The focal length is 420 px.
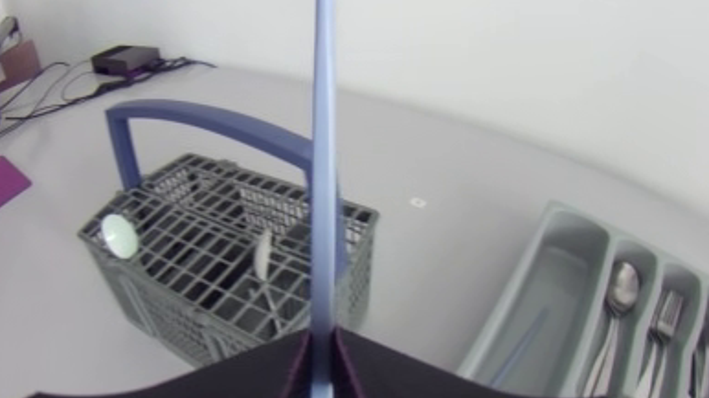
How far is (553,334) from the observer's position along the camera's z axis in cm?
36.5

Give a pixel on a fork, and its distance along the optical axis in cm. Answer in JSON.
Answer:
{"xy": [660, 321], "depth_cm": 35.5}

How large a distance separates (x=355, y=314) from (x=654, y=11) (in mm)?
598

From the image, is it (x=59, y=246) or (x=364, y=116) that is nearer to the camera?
(x=59, y=246)

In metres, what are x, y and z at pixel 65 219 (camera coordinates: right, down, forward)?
(-0.421, 0.023, 0.506)

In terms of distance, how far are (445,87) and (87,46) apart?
56.90 inches

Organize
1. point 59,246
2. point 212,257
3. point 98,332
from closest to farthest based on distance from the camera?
point 212,257
point 98,332
point 59,246

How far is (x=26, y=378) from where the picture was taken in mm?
296

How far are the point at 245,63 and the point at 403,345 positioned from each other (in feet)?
2.708

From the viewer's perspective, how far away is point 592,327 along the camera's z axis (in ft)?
1.016

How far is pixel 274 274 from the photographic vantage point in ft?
0.880

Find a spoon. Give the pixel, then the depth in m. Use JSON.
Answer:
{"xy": [619, 288], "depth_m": 0.382}

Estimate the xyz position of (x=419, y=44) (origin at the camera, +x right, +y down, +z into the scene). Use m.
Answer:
(0.120, -0.279, 0.714)

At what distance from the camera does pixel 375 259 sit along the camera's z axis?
45.3 centimetres

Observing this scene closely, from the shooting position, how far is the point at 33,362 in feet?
1.029

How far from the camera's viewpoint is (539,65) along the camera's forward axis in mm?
614

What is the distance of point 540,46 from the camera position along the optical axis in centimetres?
59.5

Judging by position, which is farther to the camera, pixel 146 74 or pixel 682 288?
pixel 146 74

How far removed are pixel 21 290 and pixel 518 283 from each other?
56.6 cm
